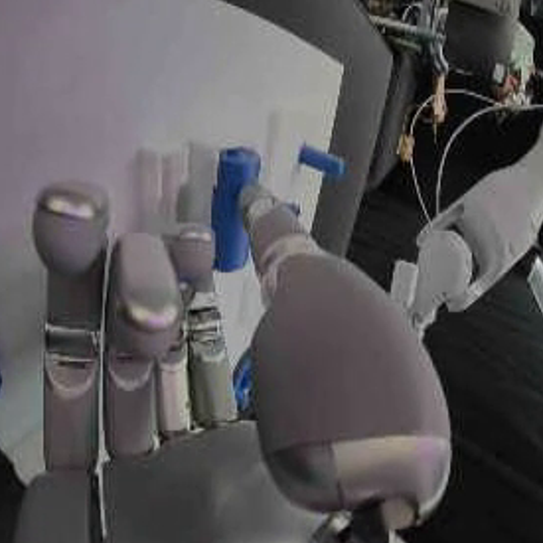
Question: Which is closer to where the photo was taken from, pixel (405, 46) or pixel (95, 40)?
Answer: pixel (95, 40)

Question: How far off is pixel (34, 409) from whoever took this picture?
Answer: 0.095 metres

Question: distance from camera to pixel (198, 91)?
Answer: 0.125 metres

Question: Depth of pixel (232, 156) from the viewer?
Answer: 0.135 metres

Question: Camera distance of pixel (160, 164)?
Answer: 0.122 metres

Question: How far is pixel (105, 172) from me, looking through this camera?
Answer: 0.097 metres

